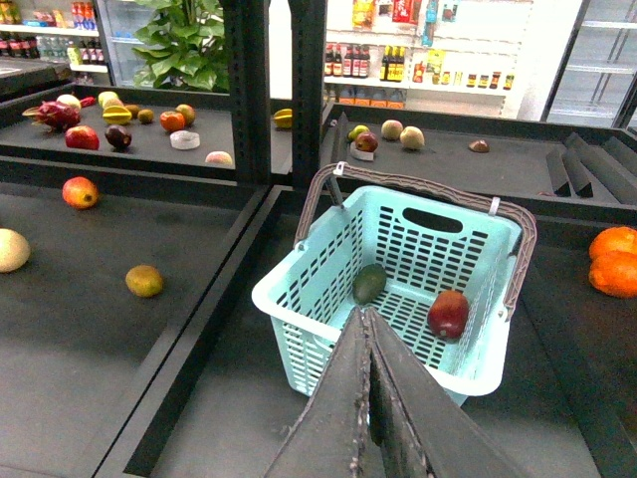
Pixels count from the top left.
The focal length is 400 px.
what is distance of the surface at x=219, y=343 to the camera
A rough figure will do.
641 mm.
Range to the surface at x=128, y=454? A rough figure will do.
433 mm.
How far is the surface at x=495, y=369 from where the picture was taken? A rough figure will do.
392 mm.
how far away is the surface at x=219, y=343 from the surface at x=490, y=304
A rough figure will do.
412 mm.
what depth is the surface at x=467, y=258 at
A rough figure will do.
694 mm.
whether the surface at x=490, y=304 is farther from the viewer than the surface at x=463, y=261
Nope.
